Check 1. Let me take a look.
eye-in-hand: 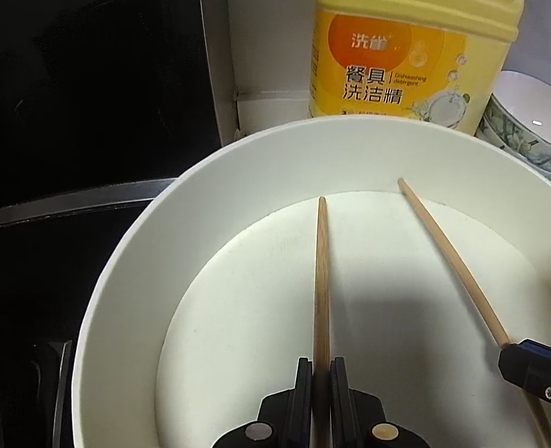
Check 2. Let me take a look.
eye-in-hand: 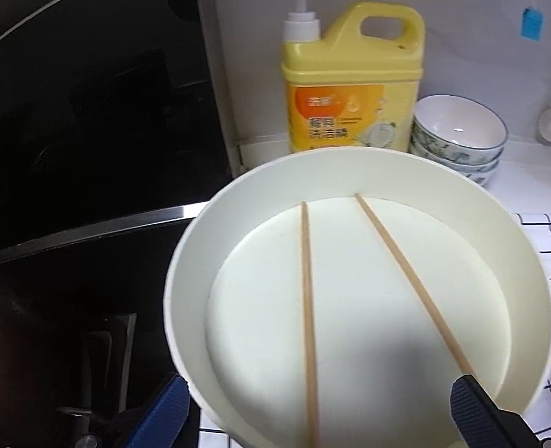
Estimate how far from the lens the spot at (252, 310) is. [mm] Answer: 264 mm
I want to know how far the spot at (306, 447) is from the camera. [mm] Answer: 180 mm
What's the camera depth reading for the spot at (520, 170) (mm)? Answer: 413 mm
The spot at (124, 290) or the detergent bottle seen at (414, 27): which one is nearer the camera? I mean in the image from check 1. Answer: The spot at (124, 290)
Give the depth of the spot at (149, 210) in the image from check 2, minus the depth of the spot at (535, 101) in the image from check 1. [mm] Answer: 177 mm
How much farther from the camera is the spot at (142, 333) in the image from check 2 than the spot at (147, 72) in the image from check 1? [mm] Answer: 91 mm
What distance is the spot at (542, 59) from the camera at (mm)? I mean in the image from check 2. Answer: 310 mm
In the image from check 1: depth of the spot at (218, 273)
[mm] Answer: 189 mm
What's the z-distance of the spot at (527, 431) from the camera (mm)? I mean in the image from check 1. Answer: 112 mm
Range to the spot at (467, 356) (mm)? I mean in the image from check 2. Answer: 207 mm
